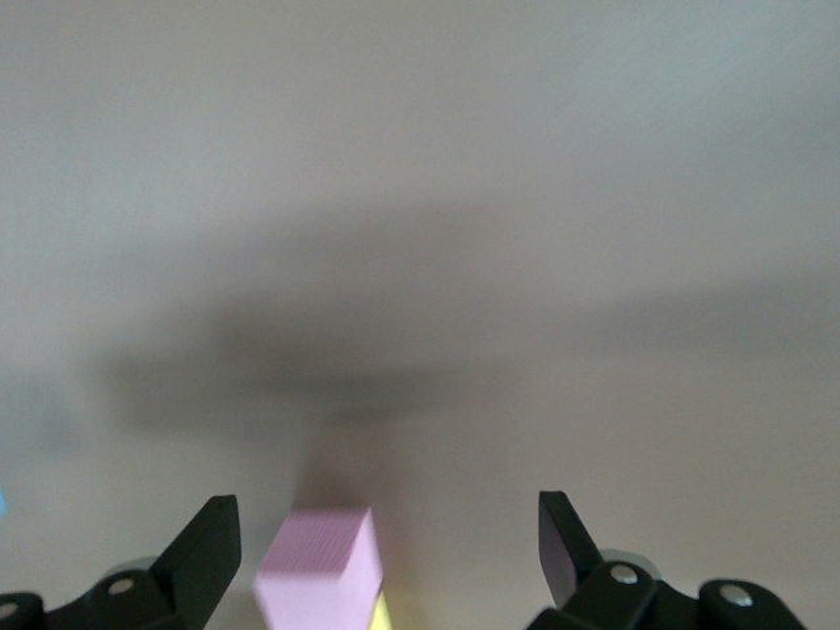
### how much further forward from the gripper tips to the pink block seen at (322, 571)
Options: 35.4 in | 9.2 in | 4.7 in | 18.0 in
4.7 in

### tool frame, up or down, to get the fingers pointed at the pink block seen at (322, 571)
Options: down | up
down

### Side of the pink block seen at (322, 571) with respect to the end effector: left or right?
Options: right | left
left

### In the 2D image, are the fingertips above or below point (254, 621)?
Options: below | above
above

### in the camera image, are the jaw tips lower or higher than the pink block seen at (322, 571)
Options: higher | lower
higher

